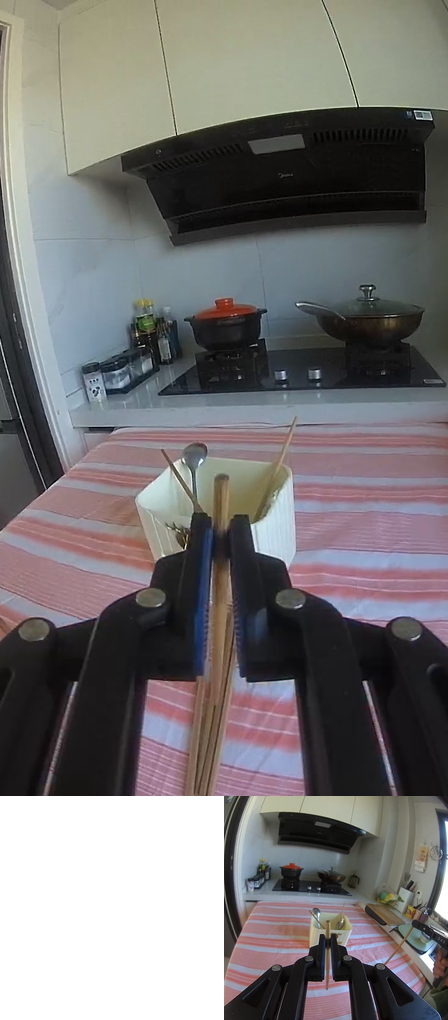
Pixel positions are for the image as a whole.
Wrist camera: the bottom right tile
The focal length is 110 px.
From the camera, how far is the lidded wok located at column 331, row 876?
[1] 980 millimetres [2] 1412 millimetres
1
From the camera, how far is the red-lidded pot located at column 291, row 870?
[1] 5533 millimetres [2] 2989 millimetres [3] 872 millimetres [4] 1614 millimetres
3
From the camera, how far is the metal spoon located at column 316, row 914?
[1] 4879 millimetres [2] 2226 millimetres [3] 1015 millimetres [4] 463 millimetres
4
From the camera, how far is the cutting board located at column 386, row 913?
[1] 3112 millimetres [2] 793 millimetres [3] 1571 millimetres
2
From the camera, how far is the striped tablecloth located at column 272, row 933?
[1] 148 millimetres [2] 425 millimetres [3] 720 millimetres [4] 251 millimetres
2
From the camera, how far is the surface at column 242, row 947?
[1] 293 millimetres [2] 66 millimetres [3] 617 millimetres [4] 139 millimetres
1
